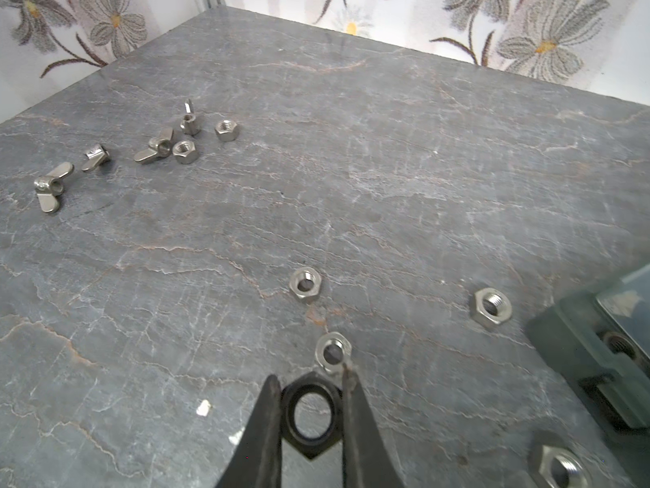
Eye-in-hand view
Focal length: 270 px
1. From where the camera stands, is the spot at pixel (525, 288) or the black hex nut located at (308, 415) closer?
the black hex nut located at (308, 415)
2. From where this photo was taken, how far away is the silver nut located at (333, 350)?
19.9 centimeters
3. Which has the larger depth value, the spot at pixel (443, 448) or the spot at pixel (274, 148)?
the spot at pixel (274, 148)
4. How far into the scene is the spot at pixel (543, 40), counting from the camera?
37.0 centimeters
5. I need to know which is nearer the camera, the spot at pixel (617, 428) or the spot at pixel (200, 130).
the spot at pixel (617, 428)
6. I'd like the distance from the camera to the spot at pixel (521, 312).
21.6 centimeters
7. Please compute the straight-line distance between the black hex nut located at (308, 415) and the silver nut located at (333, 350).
12.5 centimeters
